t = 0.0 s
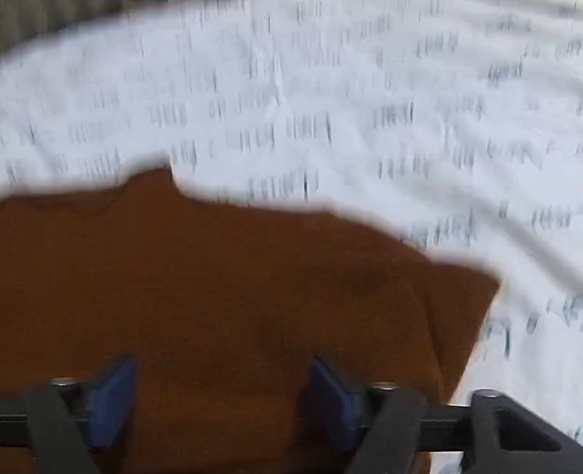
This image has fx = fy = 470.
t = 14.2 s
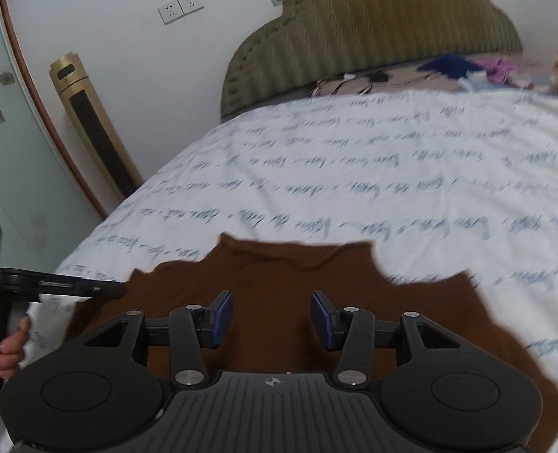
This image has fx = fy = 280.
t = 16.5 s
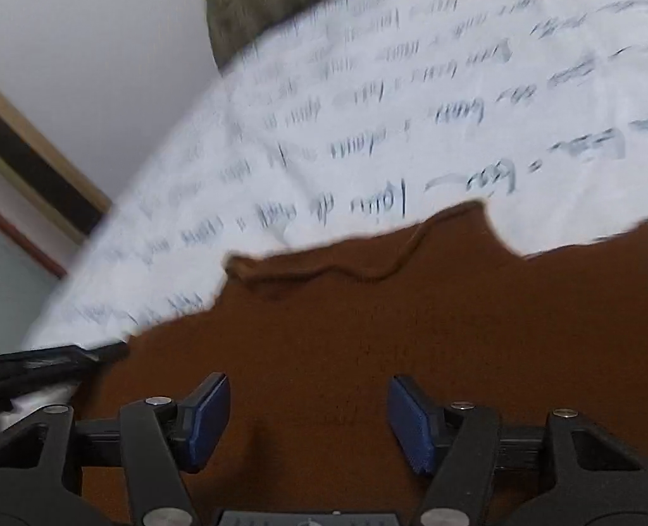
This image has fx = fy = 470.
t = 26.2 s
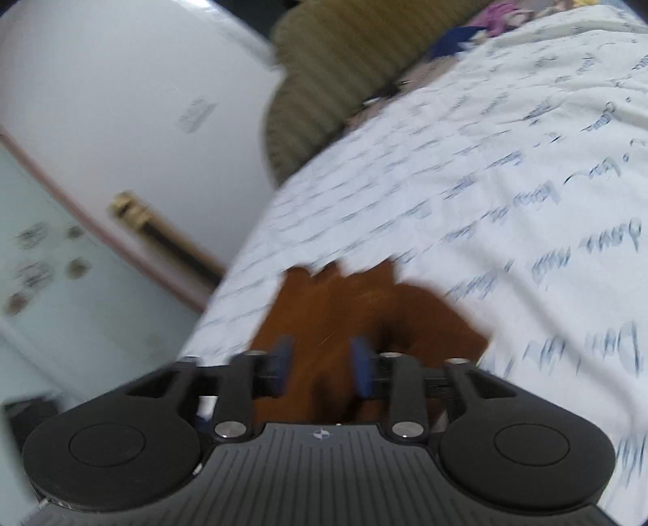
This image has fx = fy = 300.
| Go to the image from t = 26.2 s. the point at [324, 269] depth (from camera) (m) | 0.37 |
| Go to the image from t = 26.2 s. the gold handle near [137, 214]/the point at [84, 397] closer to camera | point at [84, 397] |
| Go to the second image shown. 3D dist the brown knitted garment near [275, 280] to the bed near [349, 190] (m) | 0.15 |
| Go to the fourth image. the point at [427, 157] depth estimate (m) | 0.36 |
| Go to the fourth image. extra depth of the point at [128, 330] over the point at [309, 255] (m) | 0.55 |
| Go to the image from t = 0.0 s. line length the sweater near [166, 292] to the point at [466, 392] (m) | 0.15 |
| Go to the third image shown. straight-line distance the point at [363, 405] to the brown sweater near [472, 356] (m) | 0.05 |
